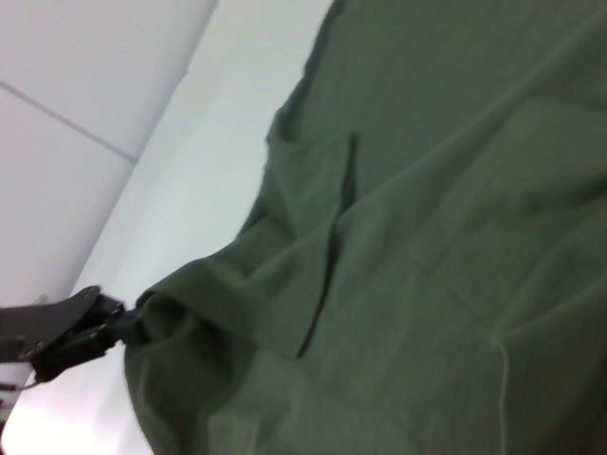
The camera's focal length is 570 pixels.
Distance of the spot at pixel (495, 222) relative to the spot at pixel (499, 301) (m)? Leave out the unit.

0.045

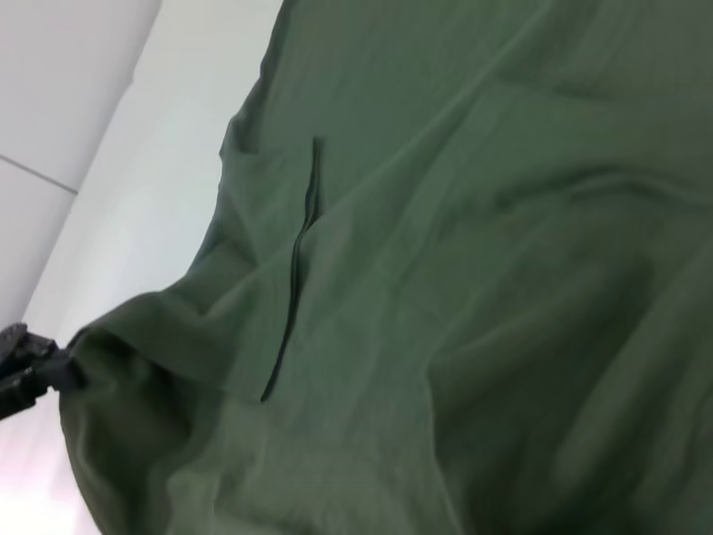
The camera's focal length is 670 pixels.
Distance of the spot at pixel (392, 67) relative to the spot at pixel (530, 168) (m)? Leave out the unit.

0.159

